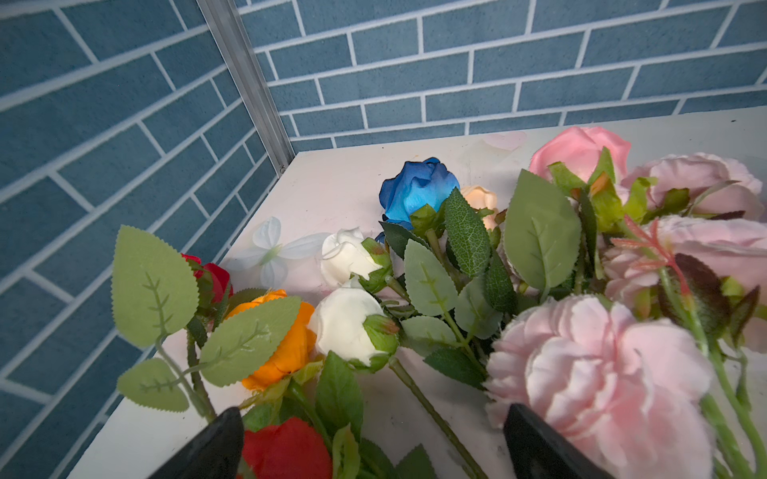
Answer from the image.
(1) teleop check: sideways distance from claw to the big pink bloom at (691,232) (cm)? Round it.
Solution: 15 centimetres right
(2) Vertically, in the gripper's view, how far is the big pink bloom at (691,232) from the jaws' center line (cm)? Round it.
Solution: 4 centimetres up
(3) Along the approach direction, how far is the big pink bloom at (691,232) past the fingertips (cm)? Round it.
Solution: About 6 centimetres
